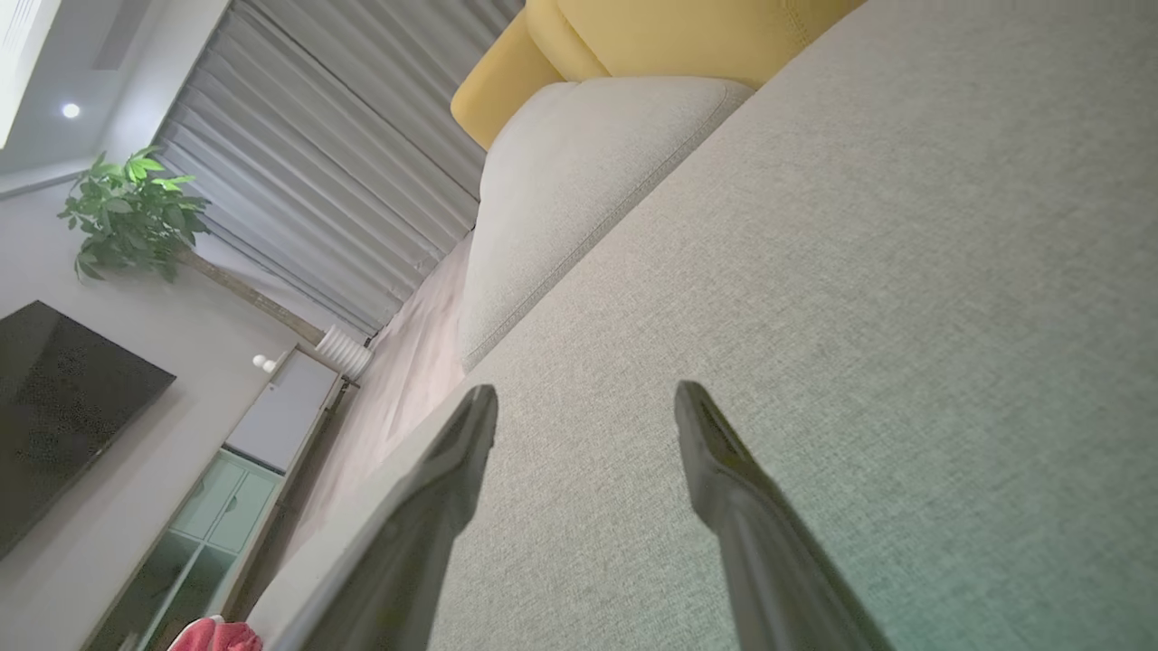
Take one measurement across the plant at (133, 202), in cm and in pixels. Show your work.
Physical size ≈ 75.6 cm
Opposite edges: (131, 270), (135, 151)
Size in the image = √((135 - 131)² + (270 - 151)²) = 119 px
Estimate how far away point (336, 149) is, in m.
3.300
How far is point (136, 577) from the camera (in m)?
1.688
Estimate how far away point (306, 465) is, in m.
2.900
